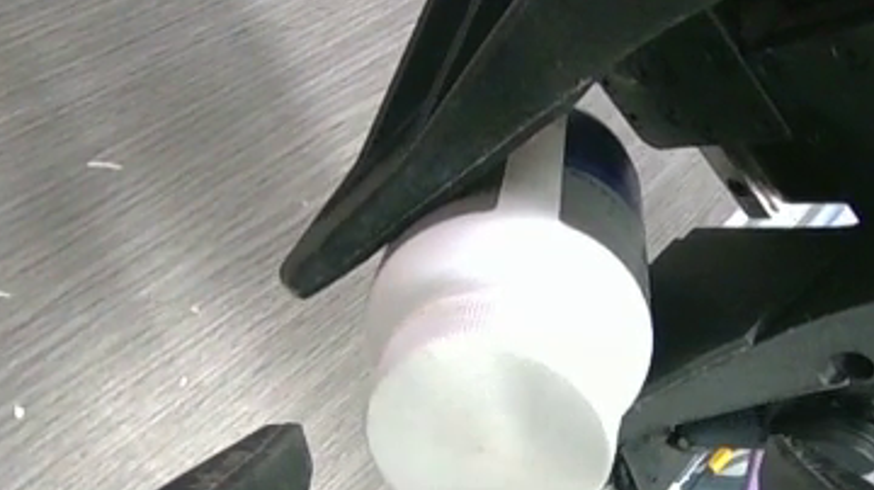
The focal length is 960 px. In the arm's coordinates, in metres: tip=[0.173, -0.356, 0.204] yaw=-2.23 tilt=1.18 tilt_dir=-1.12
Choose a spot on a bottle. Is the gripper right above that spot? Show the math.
Bottle: pixel (508, 314)
Where the gripper would land: (530, 449)
Offset right in the image ~ -0.010 m
Offset up in the image ~ 0.020 m
Image right, in the arm's axes = (cos(yaw), sin(yaw)) = (cos(-2.23), sin(-2.23)) = (-0.612, -0.790)
Image up, in the arm's axes = (-sin(yaw), cos(yaw)) = (0.790, -0.612)
Move = offset right * image right + offset up * image up = -0.010 * (-0.612, -0.790) + 0.020 * (0.790, -0.612) = (0.022, -0.004) m
Goal = tip + move = (0.173, -0.356) + (0.022, -0.004) = (0.195, -0.360) m
Distance to move = sqrt(0.022**2 + (-0.004)**2) = 0.022 m
Lined up (within 0.02 m)? 0.022 >= 0.02, so no
